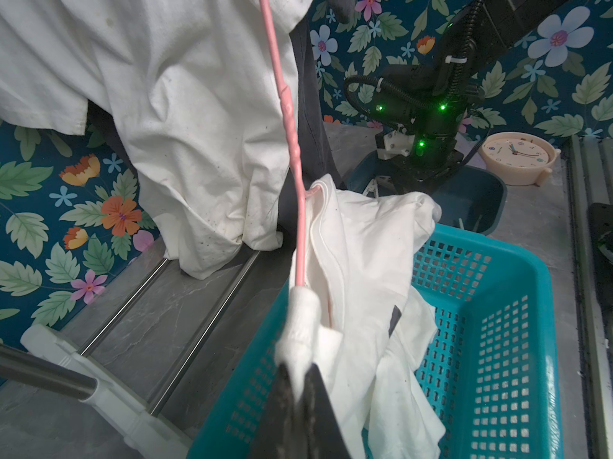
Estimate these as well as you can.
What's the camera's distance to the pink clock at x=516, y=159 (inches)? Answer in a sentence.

From the viewpoint of this photo, the pink clock at x=516, y=159 is 20.5 in away.

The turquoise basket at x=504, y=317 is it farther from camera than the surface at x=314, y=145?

No

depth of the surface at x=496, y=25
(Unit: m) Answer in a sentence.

Relative to the camera, the surface at x=496, y=25 sits at a depth of 0.271 m.

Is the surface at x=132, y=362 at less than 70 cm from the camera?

Yes

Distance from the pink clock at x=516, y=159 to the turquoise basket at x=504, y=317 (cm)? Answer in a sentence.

The distance from the turquoise basket at x=504, y=317 to the pink clock at x=516, y=159 is 36.9 cm.

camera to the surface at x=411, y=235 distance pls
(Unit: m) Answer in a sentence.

The depth of the surface at x=411, y=235 is 0.256 m.

